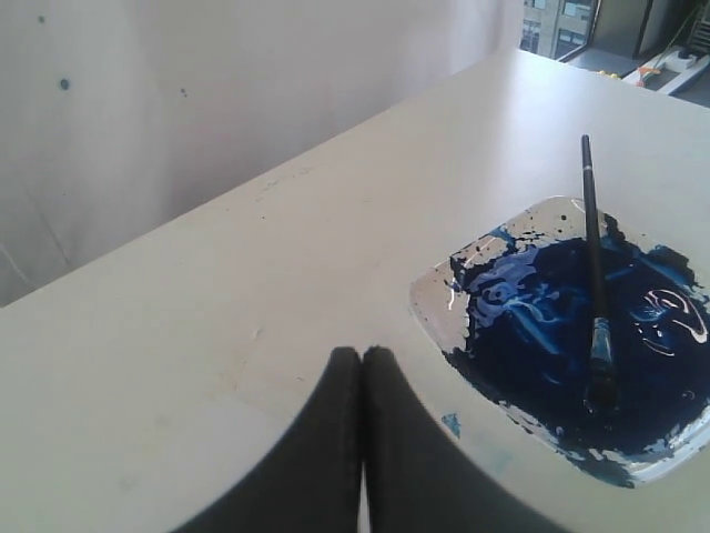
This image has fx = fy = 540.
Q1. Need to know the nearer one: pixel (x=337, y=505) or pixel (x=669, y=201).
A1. pixel (x=337, y=505)

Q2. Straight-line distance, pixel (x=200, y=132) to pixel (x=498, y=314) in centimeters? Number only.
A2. 41.2

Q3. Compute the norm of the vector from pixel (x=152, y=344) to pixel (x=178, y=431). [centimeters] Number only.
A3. 10.1

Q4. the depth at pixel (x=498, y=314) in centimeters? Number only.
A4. 45.7

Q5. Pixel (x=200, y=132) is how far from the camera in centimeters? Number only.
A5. 65.7

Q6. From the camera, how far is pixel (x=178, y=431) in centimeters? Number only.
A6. 42.3

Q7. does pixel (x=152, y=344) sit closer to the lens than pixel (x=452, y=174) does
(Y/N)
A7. Y

